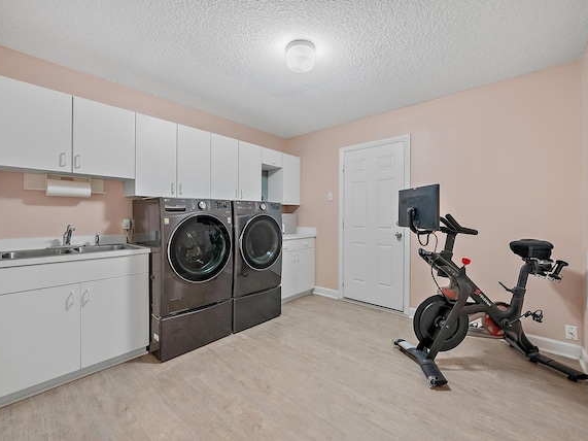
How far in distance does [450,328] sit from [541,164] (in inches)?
66.3

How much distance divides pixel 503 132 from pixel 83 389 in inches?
159

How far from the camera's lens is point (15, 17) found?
177 centimetres

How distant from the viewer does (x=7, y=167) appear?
6.13 feet

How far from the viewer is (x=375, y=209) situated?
3617mm

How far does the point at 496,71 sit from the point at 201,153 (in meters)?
2.90

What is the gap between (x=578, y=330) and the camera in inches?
94.3

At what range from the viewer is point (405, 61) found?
2364 millimetres

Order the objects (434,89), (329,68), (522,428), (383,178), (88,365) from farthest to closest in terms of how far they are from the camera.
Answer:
(383,178)
(434,89)
(329,68)
(88,365)
(522,428)

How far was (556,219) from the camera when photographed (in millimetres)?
2496

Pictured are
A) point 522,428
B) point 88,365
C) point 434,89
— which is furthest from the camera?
point 434,89

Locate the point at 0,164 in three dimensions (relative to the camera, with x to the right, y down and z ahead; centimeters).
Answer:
(-197, -38, 180)

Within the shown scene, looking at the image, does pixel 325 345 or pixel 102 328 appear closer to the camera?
pixel 102 328

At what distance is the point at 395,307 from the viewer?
11.3ft

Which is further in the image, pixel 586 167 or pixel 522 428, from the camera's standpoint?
pixel 586 167

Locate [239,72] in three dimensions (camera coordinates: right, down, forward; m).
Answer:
(-0.50, -1.33, 2.50)

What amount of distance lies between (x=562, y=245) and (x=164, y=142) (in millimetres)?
3677

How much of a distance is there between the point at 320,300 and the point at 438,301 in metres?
1.85

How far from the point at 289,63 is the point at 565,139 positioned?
2.40 m

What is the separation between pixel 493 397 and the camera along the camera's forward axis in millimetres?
1866

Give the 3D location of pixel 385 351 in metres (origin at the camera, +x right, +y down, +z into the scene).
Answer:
(0.79, 1.14, 2.46)

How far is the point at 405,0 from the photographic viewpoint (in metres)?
1.71

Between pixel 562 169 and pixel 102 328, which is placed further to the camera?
pixel 562 169
